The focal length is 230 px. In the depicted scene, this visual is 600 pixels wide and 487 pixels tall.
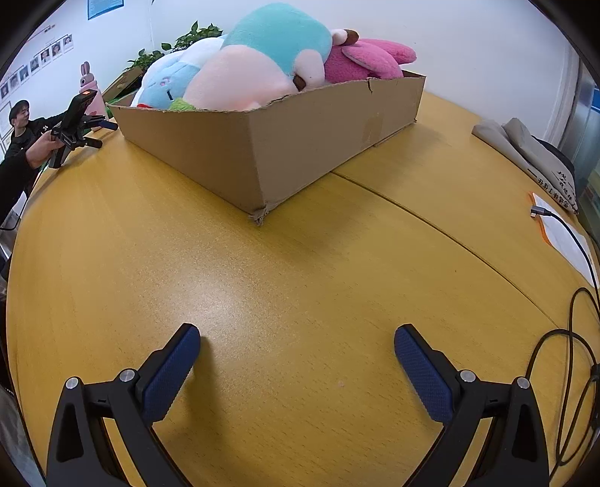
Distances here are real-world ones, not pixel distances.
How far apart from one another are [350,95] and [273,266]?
139mm

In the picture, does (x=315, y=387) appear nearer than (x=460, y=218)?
Yes

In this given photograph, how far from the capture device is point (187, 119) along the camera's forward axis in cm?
12.8

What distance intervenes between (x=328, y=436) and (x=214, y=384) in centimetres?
6.0

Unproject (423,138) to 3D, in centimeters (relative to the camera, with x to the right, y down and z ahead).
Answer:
(18.1, -15.7, 28.1)

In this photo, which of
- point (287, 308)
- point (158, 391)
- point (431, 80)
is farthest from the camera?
point (431, 80)

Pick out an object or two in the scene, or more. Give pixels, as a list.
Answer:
- black cable [571, 333]

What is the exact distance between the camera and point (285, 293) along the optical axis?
0.127 m

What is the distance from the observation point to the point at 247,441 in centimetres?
7.5

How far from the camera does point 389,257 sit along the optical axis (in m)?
0.143

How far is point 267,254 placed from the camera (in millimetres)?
145

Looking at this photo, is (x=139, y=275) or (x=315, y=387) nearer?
(x=315, y=387)

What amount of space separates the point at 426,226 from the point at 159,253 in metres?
0.202

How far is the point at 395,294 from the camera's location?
12.6cm

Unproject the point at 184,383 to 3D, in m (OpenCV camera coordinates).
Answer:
(-0.059, 0.071, 0.092)

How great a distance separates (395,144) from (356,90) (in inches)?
5.09

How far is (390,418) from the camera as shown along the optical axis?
81 mm

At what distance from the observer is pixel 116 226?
0.166 meters
